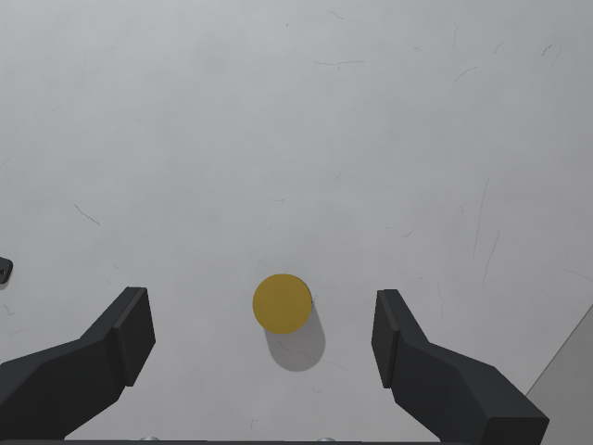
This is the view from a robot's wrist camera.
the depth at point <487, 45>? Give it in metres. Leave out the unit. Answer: 0.264
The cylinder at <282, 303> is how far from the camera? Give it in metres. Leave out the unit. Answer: 0.224
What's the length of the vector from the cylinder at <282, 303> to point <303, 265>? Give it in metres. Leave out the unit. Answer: 0.034
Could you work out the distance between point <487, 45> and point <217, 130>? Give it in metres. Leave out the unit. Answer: 0.208
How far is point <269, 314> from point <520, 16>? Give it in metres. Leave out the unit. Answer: 0.281
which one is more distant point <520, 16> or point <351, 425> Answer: point <520, 16>
